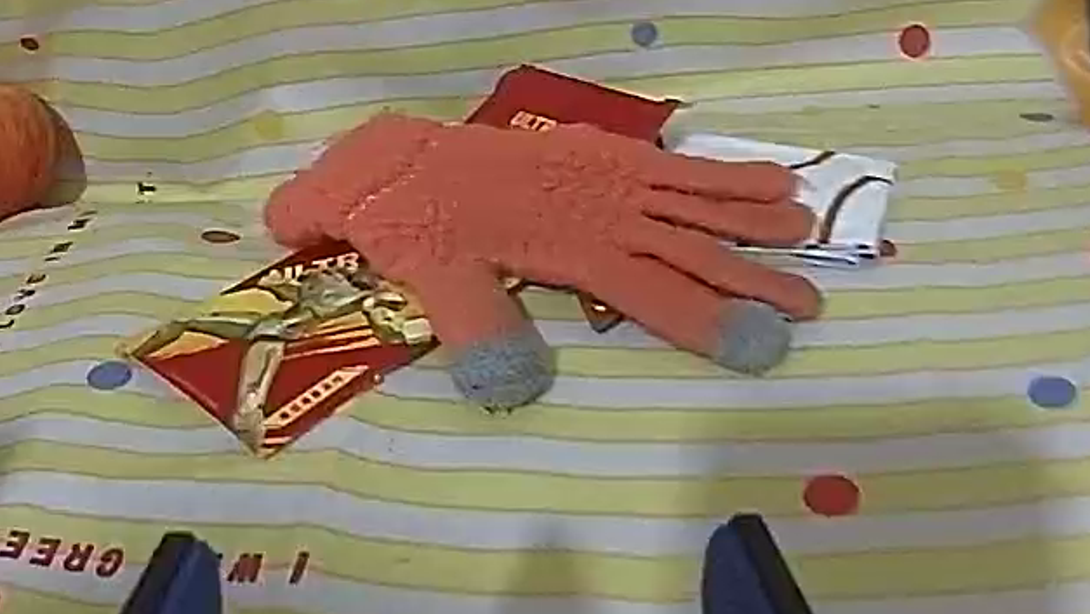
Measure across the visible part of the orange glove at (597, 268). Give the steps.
Physical size ≈ 14.4 cm
Endpoints: (360, 256), (809, 280)
Size in the image = √((809 − 360)² + (280 − 256)²) = 450 px
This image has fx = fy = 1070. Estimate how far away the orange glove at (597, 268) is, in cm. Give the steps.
Distance from the camera = focal length × physical size / size in the image = 1070 × 14.4 / 450 = 34.2 cm
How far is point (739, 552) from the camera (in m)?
0.109
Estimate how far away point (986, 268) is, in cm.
32.5
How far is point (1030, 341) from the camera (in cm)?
29.2
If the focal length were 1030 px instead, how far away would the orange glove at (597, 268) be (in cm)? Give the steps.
Distance from the camera = focal length × physical size / size in the image = 1030 × 14.4 / 450 = 33.0 cm
